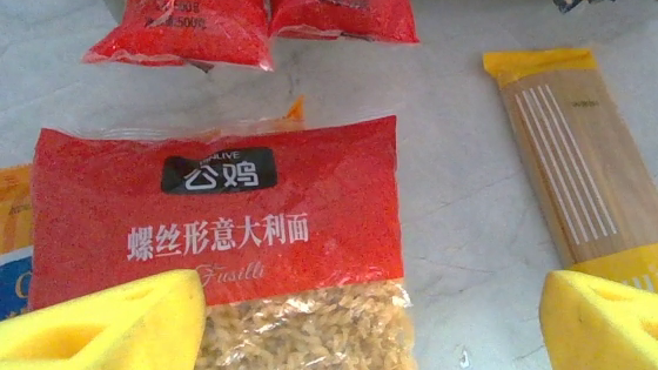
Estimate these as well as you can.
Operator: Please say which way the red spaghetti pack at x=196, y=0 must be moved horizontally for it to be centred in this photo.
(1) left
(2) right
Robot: (2)
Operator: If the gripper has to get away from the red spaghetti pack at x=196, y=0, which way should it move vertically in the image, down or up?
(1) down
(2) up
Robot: (1)
